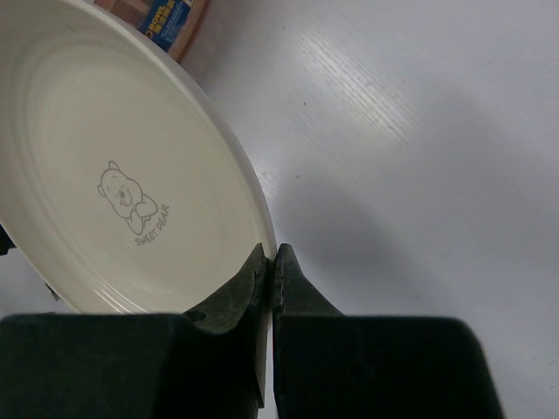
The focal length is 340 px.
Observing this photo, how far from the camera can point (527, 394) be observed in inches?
12.47

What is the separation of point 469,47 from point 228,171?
287 mm

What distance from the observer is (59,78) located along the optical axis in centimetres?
16.3

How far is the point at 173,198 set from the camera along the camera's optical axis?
0.168 metres

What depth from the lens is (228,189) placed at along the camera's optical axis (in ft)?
0.489

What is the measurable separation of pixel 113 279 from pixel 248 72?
27.5cm

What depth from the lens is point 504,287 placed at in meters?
0.315

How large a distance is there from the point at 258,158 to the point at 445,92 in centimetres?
20.3

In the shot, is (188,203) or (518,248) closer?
(188,203)

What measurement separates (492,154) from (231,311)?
313 mm

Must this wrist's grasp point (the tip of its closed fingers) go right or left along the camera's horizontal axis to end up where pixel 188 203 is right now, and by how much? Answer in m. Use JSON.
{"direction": "left", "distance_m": 0.042}

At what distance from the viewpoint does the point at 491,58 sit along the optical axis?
0.305 meters

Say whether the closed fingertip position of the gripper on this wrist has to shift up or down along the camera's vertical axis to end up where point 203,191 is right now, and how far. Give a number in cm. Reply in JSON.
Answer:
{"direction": "up", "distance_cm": 2.6}

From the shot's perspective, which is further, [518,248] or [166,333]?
[518,248]

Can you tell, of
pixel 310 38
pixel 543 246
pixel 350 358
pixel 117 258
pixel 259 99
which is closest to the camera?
pixel 350 358

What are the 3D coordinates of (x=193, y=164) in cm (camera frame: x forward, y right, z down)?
(15.3, -4.2, -1.9)

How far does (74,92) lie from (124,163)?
0.040 meters

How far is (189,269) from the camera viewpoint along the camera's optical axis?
0.183m

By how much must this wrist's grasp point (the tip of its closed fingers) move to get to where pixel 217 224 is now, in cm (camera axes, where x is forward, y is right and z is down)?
(1.2, -2.7, -1.1)

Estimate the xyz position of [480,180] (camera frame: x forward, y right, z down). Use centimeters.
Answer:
(31.2, 17.8, -2.5)

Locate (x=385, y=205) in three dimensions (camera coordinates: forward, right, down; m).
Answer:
(0.349, 0.101, -0.002)

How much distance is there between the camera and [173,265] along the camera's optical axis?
0.618 ft

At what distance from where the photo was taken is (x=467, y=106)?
1.033ft

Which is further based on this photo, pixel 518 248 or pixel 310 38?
pixel 310 38

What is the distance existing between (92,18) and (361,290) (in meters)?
0.321

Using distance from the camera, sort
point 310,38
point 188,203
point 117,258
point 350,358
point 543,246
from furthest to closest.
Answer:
point 310,38 → point 543,246 → point 117,258 → point 188,203 → point 350,358

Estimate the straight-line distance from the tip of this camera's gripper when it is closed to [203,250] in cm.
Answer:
4.3
